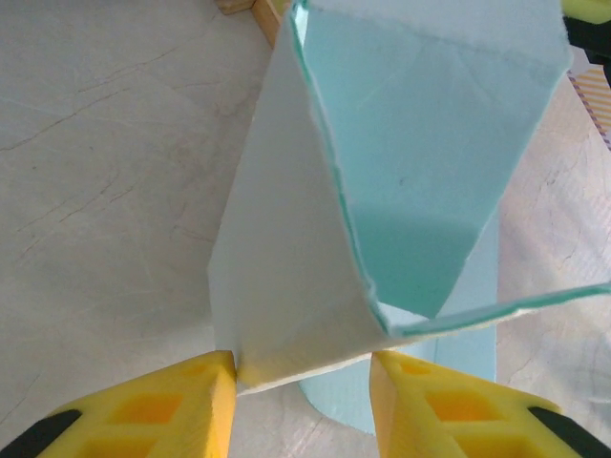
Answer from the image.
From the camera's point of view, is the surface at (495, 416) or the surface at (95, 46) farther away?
The surface at (95, 46), by depth.
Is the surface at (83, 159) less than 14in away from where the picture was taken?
yep
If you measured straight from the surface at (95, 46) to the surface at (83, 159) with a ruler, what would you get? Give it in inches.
Approximately 2.1in.
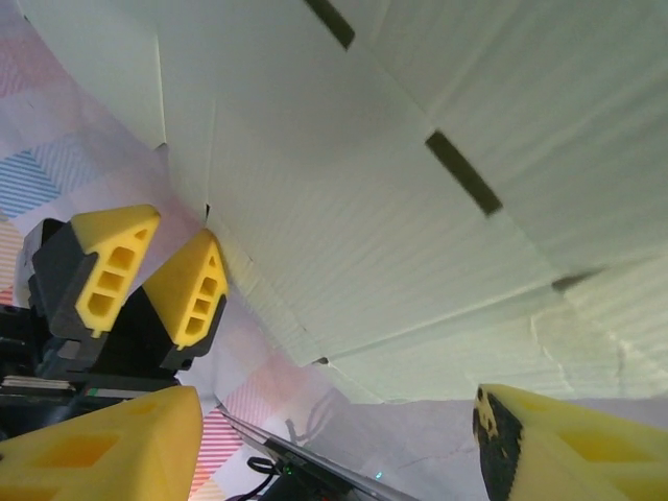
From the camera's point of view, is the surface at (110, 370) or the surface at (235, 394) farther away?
The surface at (235, 394), by depth.
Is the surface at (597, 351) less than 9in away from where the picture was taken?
yep
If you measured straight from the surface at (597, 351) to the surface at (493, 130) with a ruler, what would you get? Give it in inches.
Approximately 2.4in.
